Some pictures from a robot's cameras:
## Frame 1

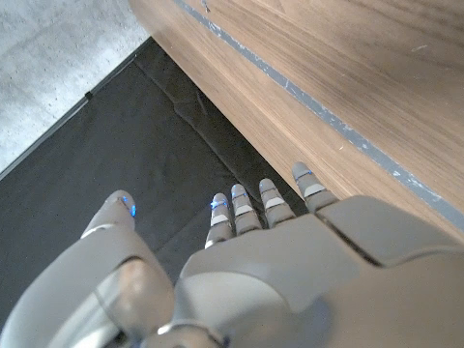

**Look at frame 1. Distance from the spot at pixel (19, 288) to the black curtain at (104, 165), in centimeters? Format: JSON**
{"value_cm": 37.4}

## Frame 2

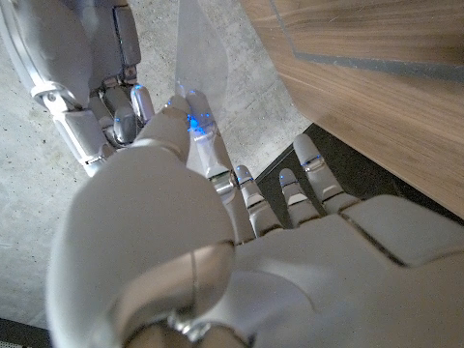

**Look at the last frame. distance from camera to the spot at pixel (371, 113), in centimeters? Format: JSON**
{"value_cm": 38.0}

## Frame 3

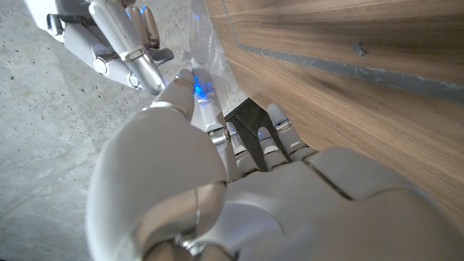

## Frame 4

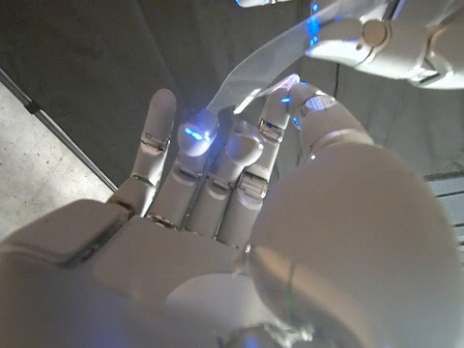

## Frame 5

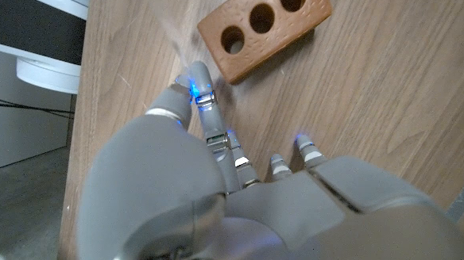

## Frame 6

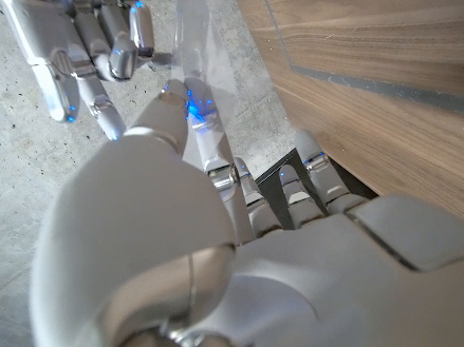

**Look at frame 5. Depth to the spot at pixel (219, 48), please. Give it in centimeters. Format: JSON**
{"value_cm": 15.2}

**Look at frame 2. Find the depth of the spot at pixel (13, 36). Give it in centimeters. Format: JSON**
{"value_cm": 12.1}

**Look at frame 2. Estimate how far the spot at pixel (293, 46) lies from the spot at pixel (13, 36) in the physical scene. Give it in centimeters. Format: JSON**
{"value_cm": 50.2}

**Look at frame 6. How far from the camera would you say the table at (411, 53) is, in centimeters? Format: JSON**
{"value_cm": 23.7}

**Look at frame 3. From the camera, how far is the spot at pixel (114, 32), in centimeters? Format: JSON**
{"value_cm": 10.9}

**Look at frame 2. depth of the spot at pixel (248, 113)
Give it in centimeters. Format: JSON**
{"value_cm": 78.9}

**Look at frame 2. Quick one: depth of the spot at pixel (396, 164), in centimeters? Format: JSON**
{"value_cm": 41.3}

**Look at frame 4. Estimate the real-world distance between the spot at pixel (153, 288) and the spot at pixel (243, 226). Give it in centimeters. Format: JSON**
{"value_cm": 6.3}

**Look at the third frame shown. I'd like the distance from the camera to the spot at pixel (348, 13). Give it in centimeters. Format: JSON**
{"value_cm": 18.5}

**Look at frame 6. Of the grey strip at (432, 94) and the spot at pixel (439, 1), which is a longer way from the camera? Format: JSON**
{"value": "grey strip at (432, 94)"}

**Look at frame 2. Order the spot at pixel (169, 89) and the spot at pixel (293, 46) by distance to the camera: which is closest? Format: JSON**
{"value": "spot at pixel (293, 46)"}

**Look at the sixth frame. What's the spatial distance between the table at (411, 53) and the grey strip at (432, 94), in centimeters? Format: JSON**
{"value_cm": 4.5}

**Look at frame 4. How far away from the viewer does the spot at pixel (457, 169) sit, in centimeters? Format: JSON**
{"value_cm": 76.3}

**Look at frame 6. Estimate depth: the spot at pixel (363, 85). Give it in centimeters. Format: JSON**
{"value_cm": 34.2}

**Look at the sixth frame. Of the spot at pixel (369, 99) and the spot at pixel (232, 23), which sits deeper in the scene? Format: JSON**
{"value": "spot at pixel (232, 23)"}

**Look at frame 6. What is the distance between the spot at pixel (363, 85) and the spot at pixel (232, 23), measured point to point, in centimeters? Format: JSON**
{"value_cm": 49.7}

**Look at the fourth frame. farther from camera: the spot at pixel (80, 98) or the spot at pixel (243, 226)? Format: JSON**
{"value": "spot at pixel (80, 98)"}

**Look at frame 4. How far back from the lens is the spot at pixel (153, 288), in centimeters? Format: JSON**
{"value_cm": 5.6}

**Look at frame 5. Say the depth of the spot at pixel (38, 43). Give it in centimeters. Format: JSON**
{"value_cm": 24.0}

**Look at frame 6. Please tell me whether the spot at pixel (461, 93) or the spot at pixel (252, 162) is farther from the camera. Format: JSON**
{"value": "spot at pixel (252, 162)"}

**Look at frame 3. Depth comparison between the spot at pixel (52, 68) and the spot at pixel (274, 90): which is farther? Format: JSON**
{"value": "spot at pixel (52, 68)"}

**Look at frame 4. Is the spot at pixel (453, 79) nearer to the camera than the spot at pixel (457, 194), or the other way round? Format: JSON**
{"value": "spot at pixel (453, 79)"}

